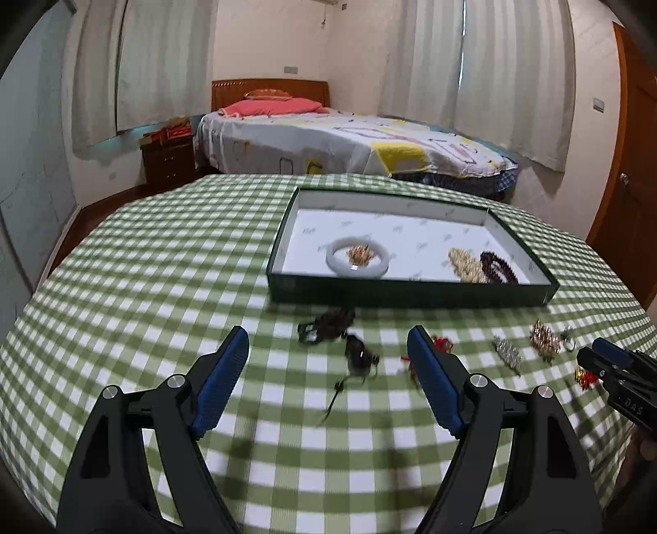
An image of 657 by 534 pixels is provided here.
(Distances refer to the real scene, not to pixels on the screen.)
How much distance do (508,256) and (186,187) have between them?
2.236 feet

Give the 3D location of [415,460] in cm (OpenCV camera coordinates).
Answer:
(5.3, 12.1, 11.5)

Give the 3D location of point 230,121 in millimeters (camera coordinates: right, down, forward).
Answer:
(-634, -928, 1359)

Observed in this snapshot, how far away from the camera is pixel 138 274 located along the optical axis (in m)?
0.236

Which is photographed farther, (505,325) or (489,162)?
(489,162)

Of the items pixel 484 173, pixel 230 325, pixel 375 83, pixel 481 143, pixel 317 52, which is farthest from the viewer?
pixel 317 52

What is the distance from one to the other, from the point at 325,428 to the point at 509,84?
1.963 metres

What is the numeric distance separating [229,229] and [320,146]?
1.699ft

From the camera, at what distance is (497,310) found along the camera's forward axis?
0.224 metres

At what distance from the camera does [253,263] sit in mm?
268

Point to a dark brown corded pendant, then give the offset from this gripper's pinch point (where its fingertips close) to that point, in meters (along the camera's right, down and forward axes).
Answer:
(357,355), offset (0.021, 0.031, 0.043)

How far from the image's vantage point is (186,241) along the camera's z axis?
0.296 m

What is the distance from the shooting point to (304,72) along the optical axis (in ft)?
7.377

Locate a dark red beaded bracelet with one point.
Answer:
(499,267)

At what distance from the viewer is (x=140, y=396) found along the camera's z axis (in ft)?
0.188

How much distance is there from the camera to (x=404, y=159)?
0.650 meters

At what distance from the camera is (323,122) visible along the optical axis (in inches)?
42.12

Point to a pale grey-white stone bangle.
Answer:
[356, 265]

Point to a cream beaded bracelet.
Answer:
[466, 267]

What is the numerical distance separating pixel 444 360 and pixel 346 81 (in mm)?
2991
